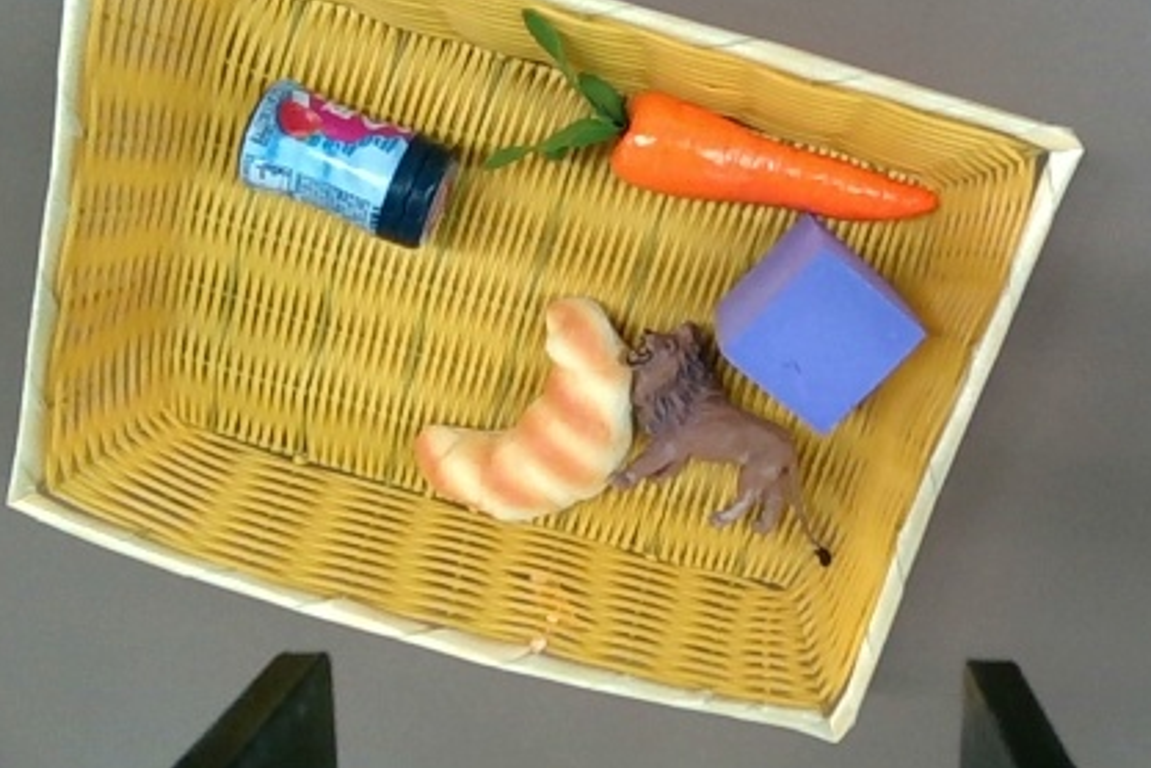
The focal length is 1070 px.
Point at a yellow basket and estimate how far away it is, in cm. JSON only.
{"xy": [73, 208], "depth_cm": 42.9}
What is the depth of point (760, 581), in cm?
53.3
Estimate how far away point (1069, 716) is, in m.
0.559
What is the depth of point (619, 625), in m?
0.498
